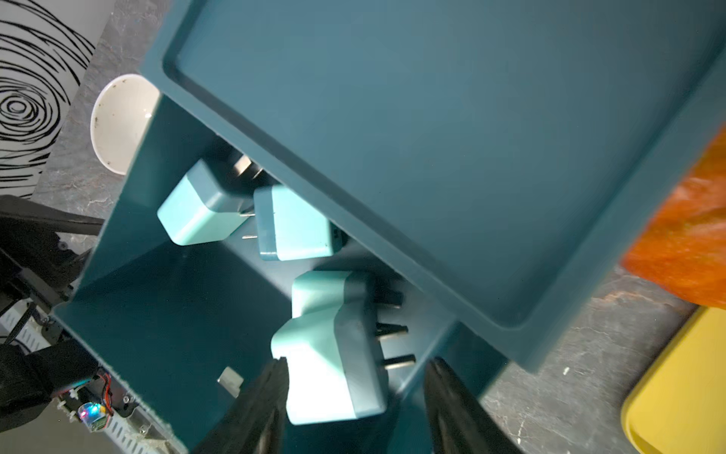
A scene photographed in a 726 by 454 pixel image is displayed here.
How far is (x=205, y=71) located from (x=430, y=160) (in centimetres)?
9.7

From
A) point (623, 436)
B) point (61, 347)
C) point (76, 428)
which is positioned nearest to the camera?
point (623, 436)

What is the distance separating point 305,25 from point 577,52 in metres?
0.09

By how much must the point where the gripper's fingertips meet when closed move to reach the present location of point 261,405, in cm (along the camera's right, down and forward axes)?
(-2.7, -0.4, -2.5)

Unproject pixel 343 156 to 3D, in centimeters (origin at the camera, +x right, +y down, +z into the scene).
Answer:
(-0.5, -2.4, 9.3)

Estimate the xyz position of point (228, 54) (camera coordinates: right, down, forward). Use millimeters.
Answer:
(-51, -65, 102)

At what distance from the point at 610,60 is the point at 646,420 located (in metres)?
0.36

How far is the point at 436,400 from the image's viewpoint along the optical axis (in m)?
0.09

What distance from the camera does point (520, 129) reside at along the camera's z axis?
8.2 centimetres

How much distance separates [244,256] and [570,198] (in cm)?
17.8

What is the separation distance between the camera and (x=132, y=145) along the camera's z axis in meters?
0.36

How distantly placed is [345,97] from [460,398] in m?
0.10

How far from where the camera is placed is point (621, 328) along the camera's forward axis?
0.861 ft

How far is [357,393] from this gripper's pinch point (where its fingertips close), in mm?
24

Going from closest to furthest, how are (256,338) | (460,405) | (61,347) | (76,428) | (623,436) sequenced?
(460,405)
(256,338)
(623,436)
(61,347)
(76,428)

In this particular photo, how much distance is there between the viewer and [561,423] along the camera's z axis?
272 mm

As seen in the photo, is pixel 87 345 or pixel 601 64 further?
pixel 87 345

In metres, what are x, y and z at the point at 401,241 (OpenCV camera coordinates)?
(0.016, 0.005, 0.088)

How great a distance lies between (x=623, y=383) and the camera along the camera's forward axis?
262mm

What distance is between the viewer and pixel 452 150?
0.09 metres

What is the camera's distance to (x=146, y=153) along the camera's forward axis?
12.6 centimetres

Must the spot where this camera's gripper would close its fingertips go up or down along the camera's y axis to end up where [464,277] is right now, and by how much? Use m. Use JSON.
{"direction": "up", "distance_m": 0.034}

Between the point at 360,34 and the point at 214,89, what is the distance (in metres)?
0.06

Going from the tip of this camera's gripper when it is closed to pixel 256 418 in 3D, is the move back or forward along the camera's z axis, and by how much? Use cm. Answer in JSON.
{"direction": "back", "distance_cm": 2.8}

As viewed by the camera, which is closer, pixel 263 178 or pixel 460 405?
pixel 460 405

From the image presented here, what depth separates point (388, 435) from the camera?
146mm

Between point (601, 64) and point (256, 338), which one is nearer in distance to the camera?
point (601, 64)
